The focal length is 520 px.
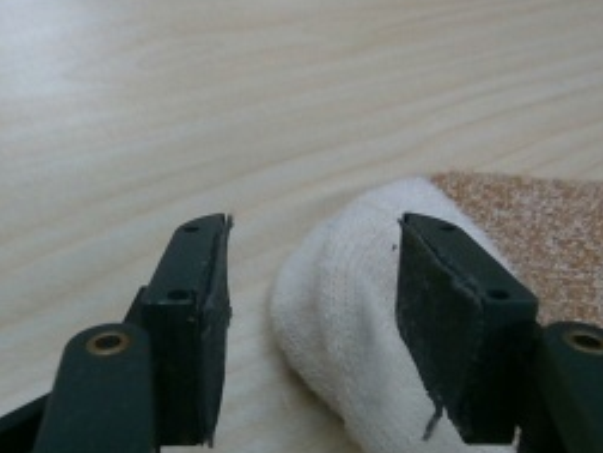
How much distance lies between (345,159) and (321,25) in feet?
0.252

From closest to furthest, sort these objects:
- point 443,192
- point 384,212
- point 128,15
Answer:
point 384,212
point 443,192
point 128,15

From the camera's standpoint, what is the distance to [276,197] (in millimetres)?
173

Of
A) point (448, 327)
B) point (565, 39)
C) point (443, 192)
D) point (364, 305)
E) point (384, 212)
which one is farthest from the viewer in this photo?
point (565, 39)

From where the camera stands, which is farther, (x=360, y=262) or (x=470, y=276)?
(x=360, y=262)

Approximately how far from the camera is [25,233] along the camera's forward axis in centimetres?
14.7

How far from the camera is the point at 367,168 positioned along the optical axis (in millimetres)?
188

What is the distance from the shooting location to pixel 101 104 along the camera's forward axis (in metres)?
0.179

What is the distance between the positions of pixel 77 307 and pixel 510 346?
111mm

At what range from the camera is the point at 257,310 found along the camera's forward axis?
0.491ft

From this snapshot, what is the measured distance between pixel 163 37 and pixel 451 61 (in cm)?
12.5

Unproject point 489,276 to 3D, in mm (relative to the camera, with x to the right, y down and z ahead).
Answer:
(28, 7, 78)

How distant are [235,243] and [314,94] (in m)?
0.076

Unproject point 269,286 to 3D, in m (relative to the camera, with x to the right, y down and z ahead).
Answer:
(-0.010, 0.018, 0.155)

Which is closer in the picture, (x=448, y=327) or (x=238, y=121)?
(x=448, y=327)

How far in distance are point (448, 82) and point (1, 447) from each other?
210mm

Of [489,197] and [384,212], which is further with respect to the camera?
[489,197]

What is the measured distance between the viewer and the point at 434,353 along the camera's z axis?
0.087 metres

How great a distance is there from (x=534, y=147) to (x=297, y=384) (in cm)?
14.1

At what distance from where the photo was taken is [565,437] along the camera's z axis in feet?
0.195

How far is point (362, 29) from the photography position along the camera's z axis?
0.233 m

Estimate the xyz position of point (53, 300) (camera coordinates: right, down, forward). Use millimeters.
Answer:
(-68, 20, 138)

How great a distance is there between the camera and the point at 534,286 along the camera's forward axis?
172 mm
